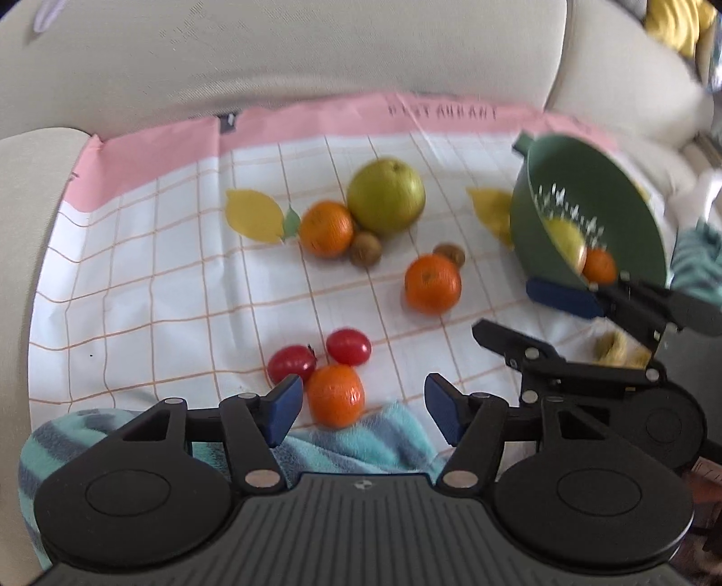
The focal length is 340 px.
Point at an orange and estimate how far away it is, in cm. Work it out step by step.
Location: (334, 389)
Edges: (328, 365), (343, 427)
Size in the image = √((343 − 328)² + (427 − 365)²) = 64 px
True size ≈ 4.2 cm
Distance = focal length × true size / size in the image = 340 × 4.2 / 64 = 22.3 cm
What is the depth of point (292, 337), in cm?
24.8
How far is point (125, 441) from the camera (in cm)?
6.3
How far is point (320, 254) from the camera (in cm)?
25.9
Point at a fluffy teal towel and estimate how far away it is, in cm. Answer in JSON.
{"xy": [387, 442], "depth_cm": 21.5}
